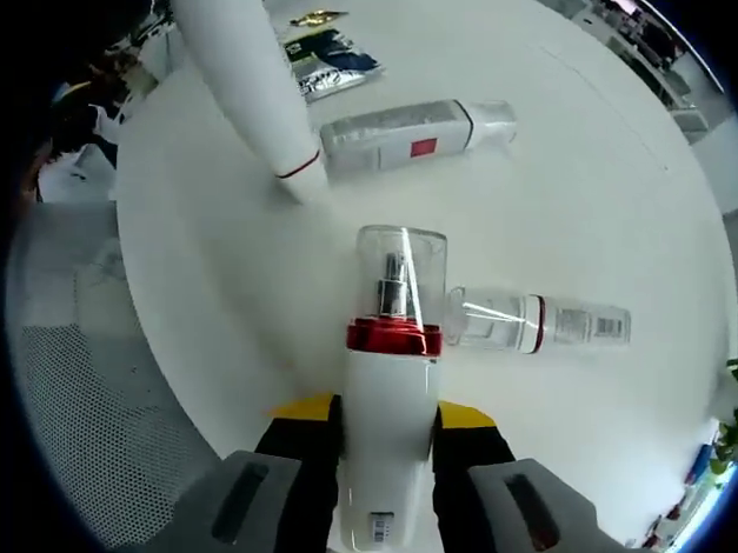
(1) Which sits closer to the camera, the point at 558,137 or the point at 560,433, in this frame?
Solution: The point at 560,433, it seems.
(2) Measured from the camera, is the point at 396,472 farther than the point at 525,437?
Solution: no
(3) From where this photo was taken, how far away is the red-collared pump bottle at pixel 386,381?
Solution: The red-collared pump bottle at pixel 386,381 sits about 8.2 centimetres away.
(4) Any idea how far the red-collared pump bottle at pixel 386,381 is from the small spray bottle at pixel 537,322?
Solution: Just about 7.2 centimetres.
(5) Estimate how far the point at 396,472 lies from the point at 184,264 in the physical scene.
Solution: Approximately 18.1 centimetres.
